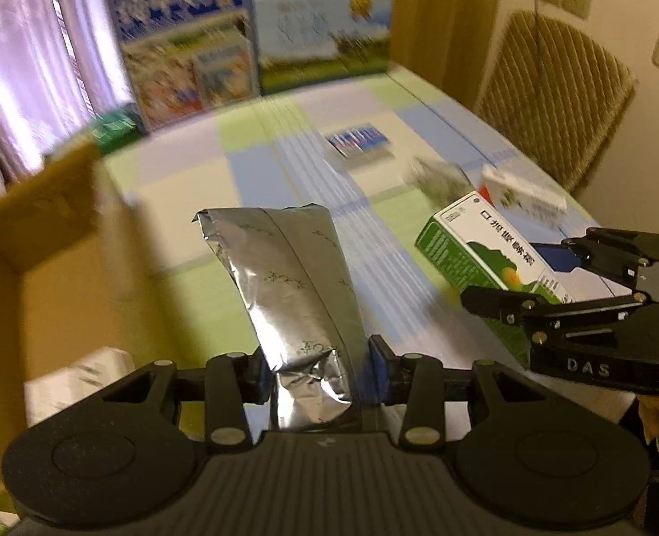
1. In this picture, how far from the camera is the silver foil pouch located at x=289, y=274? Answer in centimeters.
12.2 centimeters.
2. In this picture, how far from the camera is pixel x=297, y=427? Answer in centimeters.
10.1 centimeters.
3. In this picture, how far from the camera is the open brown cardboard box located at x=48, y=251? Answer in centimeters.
33.4 centimeters.
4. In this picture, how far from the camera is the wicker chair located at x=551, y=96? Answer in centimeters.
66.8 centimeters.
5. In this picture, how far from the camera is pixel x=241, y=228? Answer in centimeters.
12.9 centimeters.
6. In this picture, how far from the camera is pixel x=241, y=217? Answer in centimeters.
13.2 centimeters.
